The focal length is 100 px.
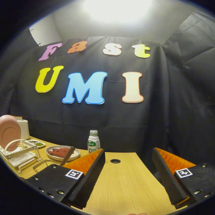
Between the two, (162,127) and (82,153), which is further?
(162,127)

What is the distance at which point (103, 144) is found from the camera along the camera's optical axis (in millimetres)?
657

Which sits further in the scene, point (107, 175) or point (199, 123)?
point (199, 123)

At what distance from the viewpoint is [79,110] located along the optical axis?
723mm

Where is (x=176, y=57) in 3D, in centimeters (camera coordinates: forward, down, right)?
(60.1, -53.9, 57.1)

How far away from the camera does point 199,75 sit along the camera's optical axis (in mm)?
395

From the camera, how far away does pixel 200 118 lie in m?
0.391

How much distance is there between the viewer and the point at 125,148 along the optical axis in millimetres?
641

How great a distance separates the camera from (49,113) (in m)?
0.720

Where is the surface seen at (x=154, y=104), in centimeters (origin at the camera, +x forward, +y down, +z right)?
(69.5, -3.1, 35.8)

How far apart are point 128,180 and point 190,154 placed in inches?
19.73

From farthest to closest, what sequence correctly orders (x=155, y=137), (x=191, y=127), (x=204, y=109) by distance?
1. (x=155, y=137)
2. (x=191, y=127)
3. (x=204, y=109)

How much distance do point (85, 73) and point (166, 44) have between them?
923 millimetres

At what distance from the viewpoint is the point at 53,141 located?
0.667 m

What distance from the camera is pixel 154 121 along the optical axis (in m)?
0.672

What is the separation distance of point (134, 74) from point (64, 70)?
2.076 ft

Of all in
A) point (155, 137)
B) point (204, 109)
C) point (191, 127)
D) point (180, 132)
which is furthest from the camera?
point (155, 137)

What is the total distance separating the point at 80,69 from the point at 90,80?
183 mm

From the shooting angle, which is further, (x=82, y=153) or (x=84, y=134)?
(x=84, y=134)

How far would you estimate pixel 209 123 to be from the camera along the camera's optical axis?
1.057 ft

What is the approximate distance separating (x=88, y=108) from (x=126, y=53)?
2.325 ft

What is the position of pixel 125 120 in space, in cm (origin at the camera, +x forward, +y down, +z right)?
(68.7, 10.4, 12.8)

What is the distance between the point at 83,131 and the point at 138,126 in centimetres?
40.6
